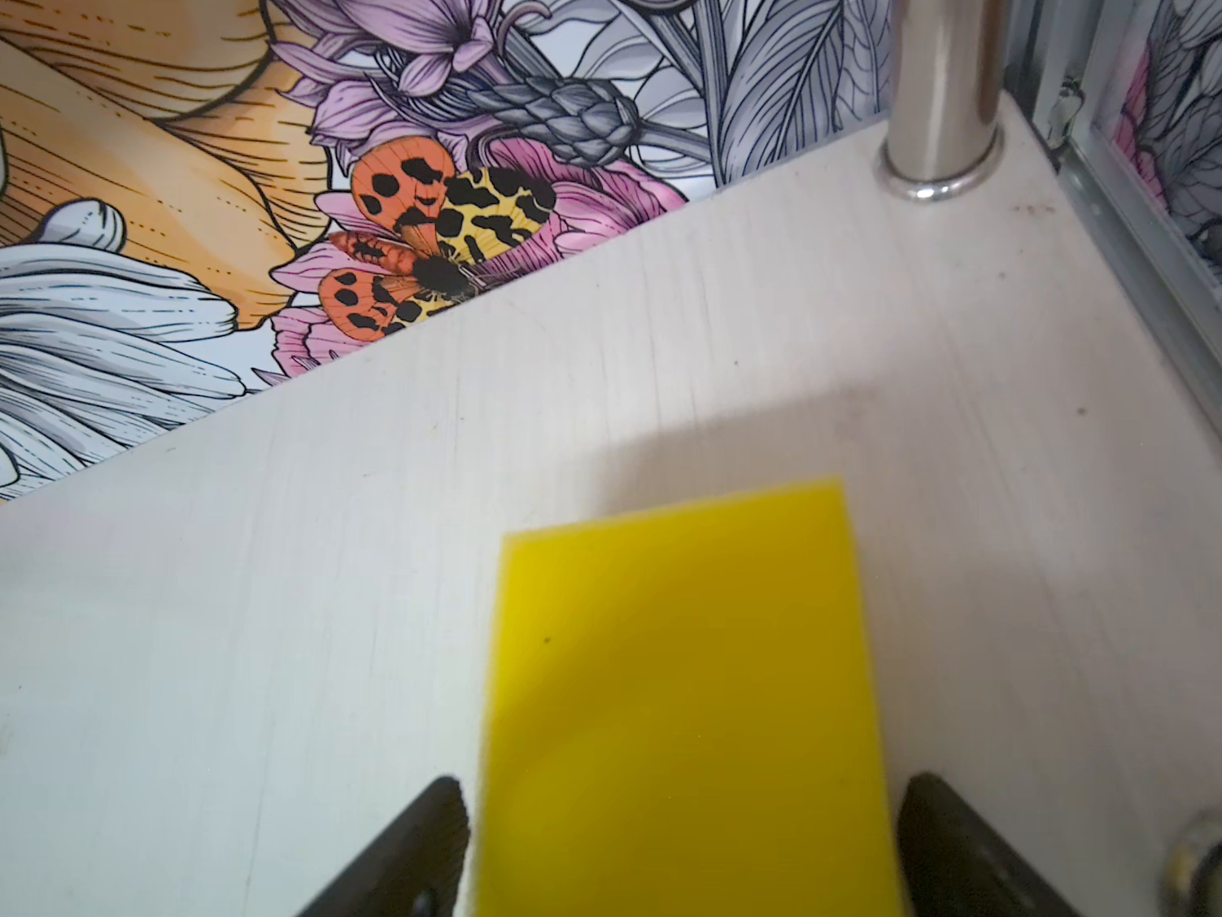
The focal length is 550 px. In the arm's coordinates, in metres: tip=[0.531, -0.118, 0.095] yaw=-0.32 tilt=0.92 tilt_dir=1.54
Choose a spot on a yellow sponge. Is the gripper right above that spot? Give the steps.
Yellow sponge: pixel (677, 671)
Where the gripper would land: (688, 800)
Error right in the picture ≈ 0.001 m
Error up in the picture ≈ 0.019 m
Picture right, in the arm's axes = (cos(yaw), sin(yaw)) = (cos(-0.32), sin(-0.32)) = (0.949, -0.315)
Picture up, in the arm's axes = (-sin(yaw), cos(yaw)) = (0.315, 0.949)
Move = error right × picture right + error up × picture up = 0.001 × (0.949, -0.315) + 0.019 × (0.315, 0.949) = (0.007, 0.018) m
New position = tip + move = (0.531, -0.118) + (0.007, 0.018) = (0.538, -0.100) m
Distance to move = √(0.007² + 0.018²) = 0.019 m
Lined up (within 0.02 m)? 0.019 < 0.02, so yes
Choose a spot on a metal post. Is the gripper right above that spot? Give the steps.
Metal post: pixel (941, 88)
Where the gripper would land: (688, 800)
Error right in the picture ≈ 0.062 m
Error up in the picture ≈ 0.143 m
Picture right, in the arm's axes = (cos(yaw), sin(yaw)) = (cos(-0.32), sin(-0.32)) = (0.949, -0.315)
Picture up, in the arm's axes = (-sin(yaw), cos(yaw)) = (0.315, 0.949)
Move = error right × picture right + error up × picture up = 0.062 × (0.949, -0.315) + 0.143 × (0.315, 0.949) = (0.104, 0.116) m
New position = tip + move = (0.531, -0.118) + (0.104, 0.116) = (0.635, -0.002) m
Distance to move = √(0.104² + 0.116²) = 0.156 m
Lined up (within 0.02 m)? 0.156 ≥ 0.02, so no
